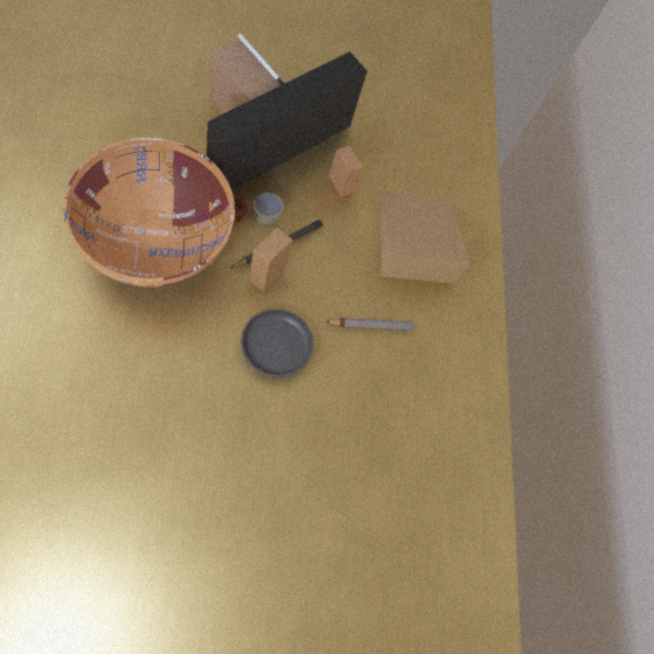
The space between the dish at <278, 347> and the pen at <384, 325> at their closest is 2.5 cm.
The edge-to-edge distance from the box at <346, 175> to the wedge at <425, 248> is 3.5 cm.
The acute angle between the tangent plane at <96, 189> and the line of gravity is 35°.
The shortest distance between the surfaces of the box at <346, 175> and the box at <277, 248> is 12.9 cm.
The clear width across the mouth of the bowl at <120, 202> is 17.5 cm.
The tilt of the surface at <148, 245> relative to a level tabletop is 0°.
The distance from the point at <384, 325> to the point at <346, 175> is 19.0 cm.
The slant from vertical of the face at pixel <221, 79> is 0°.
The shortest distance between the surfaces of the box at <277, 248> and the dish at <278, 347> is 2.9 cm.
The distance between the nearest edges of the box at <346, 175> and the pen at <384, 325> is 17.0 cm.
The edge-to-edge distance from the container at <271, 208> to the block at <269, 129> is 3.2 cm.
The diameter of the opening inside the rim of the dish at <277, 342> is 7.8 cm.
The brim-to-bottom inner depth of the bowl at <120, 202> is 6.9 cm.
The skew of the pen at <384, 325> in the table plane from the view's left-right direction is 1°.
